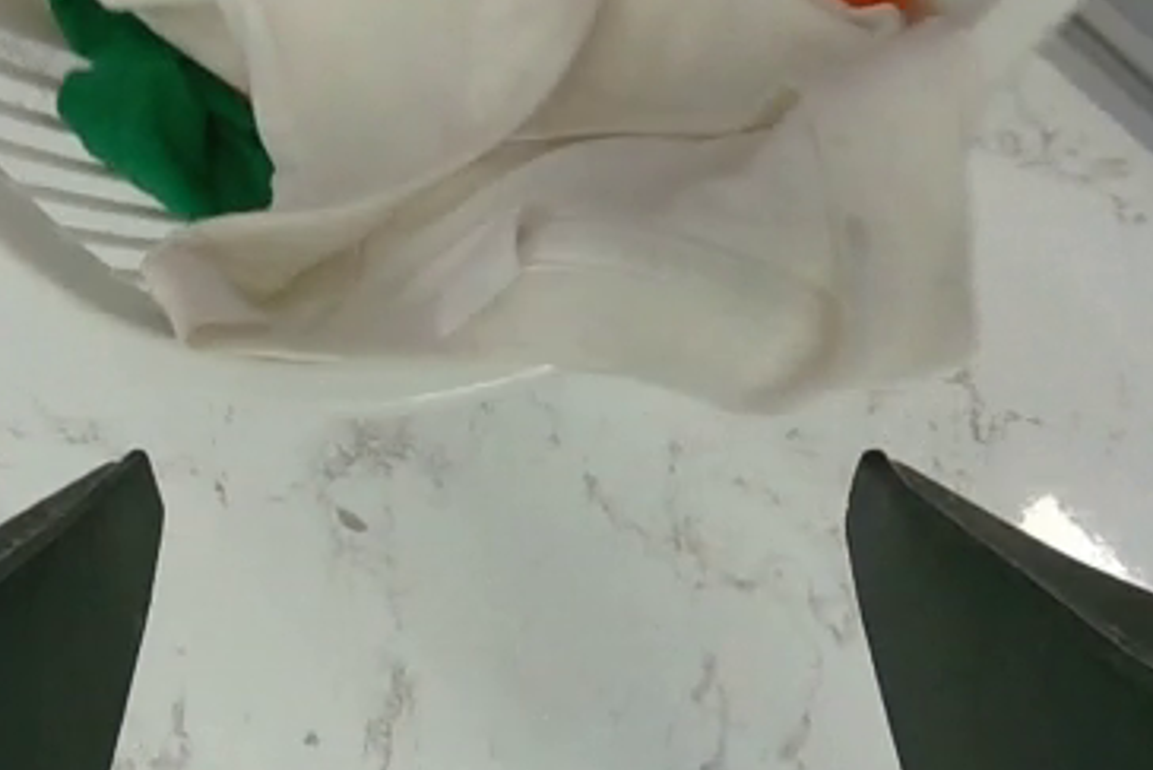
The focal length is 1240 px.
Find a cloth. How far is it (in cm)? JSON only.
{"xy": [172, 125], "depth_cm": 39.9}
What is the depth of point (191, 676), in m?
0.47
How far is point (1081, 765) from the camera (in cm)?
8.9
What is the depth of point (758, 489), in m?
0.40
